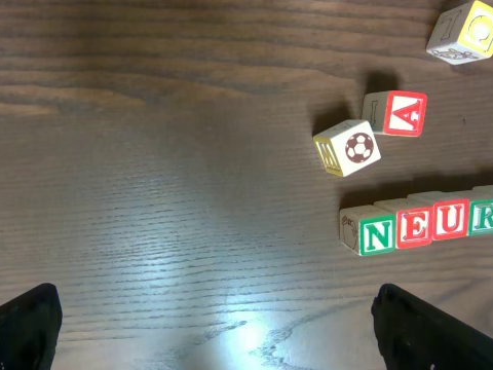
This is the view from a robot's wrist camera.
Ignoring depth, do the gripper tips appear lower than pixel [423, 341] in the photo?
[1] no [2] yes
[1] no
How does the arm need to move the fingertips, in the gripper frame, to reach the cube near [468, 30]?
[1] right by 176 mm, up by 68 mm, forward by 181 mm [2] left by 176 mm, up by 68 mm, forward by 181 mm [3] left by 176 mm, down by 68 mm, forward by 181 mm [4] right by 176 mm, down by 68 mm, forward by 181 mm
[1] right by 176 mm, up by 68 mm, forward by 181 mm
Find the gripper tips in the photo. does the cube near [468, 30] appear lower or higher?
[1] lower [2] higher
[2] higher
